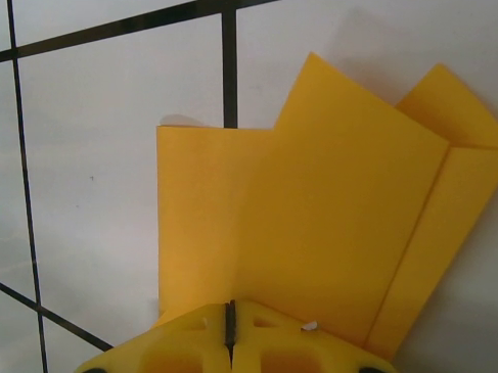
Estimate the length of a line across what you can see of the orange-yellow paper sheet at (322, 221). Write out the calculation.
Actual size ≈ 4.7 cm
Edge pixels: (306, 320), (347, 77)
Size in the image = √((347 - 306)² + (320 - 77)²) = 246 px
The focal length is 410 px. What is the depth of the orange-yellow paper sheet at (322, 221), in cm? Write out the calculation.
Depth = focal length · actual size / size in the image = 410 · 4.7 / 246 = 7.8 cm
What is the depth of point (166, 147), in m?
0.100
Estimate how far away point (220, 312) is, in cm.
8.4
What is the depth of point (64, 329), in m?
0.151
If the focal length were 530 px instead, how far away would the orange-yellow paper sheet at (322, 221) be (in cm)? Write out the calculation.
Depth = focal length · actual size / size in the image = 530 · 4.7 / 246 = 10.1 cm
